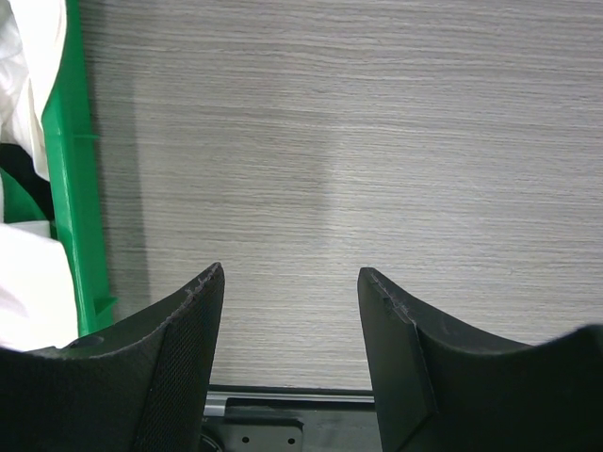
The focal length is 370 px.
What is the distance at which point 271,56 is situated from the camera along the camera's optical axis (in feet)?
0.868

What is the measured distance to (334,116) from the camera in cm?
27.5

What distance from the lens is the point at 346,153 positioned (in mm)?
281

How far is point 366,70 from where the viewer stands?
269mm

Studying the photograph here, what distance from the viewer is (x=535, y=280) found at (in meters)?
0.308

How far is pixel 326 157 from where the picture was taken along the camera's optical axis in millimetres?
281

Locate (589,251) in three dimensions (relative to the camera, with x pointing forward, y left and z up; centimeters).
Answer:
(30.4, -23.9, -2.0)

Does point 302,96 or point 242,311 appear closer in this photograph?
point 302,96

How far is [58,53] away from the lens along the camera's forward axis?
0.194 meters

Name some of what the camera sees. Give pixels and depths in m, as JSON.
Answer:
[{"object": "crate", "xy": [67, 187], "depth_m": 0.216}]

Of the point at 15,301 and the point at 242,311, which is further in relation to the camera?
the point at 242,311

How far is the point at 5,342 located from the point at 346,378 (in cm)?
24.5

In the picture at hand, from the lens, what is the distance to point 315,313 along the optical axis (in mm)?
307

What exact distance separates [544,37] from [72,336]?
38.6 centimetres

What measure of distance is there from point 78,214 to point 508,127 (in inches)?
12.19

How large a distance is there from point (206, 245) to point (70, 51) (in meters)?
0.157

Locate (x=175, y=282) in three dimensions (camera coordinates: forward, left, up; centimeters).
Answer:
(29.7, 10.2, -4.3)
